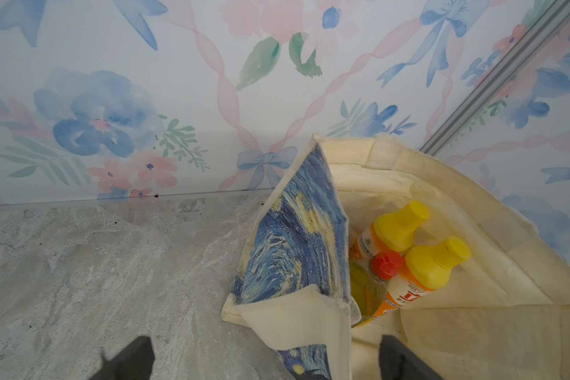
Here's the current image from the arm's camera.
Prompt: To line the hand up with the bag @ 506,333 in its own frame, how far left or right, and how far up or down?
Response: right 295 mm, down 170 mm

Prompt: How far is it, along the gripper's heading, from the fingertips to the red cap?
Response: 161 mm

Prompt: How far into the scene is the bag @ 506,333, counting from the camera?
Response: 291 mm

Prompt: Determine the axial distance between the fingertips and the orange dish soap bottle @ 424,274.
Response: 163 mm

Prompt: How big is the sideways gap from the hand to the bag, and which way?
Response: right 295 mm

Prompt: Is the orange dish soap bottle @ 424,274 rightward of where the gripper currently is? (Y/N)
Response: Y

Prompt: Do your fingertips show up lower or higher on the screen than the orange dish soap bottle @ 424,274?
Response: lower

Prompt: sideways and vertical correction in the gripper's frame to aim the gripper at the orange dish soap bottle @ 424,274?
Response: right 192 mm, down 109 mm

